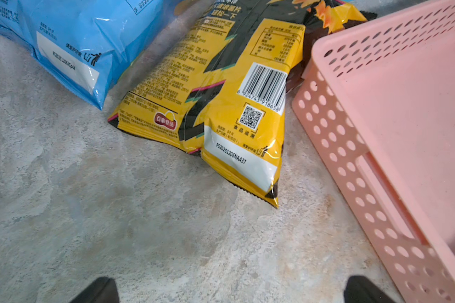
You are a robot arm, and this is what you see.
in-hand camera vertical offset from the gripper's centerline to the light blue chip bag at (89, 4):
Up 4.0 inches.
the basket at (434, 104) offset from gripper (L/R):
Right 10.0 inches.
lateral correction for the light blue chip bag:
Left.
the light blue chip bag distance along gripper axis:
6.2 inches.
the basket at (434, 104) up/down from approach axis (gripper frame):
Up 0.2 inches.
